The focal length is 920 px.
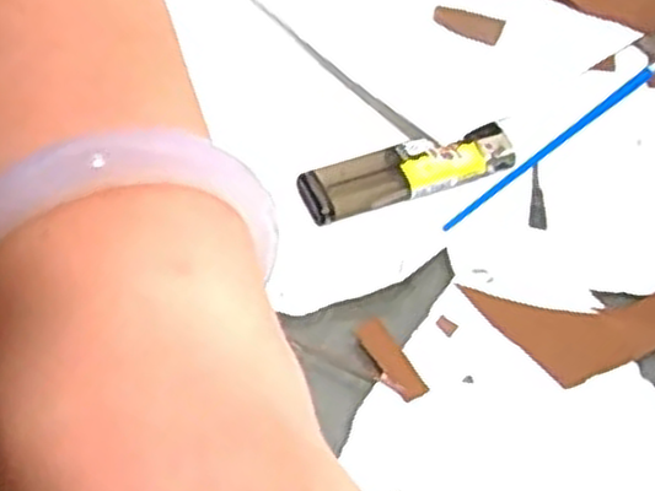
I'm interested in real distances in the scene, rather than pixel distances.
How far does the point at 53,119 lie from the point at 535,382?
174 mm

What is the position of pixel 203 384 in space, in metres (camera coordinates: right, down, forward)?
(-0.023, 0.026, 0.173)

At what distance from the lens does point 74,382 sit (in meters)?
0.170

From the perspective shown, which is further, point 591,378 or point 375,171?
point 375,171

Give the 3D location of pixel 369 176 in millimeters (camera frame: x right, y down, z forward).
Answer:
(15, -25, 335)

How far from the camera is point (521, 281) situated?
0.322m

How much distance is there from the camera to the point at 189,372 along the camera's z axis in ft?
0.565

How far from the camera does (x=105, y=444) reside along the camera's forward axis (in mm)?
167

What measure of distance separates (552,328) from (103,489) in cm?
19.0

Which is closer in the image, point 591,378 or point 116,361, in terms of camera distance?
point 116,361

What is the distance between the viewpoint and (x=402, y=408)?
291mm

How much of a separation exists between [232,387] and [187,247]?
3.0 cm

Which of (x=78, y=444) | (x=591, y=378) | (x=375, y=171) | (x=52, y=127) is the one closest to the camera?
(x=78, y=444)

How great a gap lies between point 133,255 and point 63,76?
5.7cm

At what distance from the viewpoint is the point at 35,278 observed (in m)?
0.177

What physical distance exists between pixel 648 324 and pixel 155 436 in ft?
0.659

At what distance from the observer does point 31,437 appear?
16.8 cm

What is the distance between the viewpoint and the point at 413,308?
0.317m

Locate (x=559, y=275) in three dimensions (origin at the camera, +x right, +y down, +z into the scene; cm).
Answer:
(8.0, 1.0, 32.2)

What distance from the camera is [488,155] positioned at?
1.132ft

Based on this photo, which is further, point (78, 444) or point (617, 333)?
point (617, 333)

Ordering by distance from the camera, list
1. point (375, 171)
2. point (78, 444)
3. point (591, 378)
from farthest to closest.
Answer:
point (375, 171) → point (591, 378) → point (78, 444)
